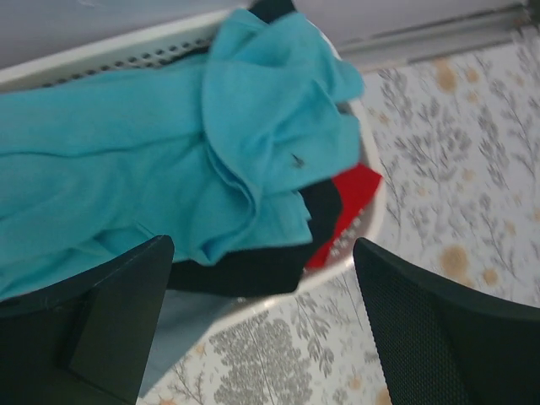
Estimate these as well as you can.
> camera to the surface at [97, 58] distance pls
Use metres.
0.256
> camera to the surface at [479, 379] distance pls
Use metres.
0.063
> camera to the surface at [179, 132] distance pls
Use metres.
0.224
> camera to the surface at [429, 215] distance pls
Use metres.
0.392
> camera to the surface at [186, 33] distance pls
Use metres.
0.269
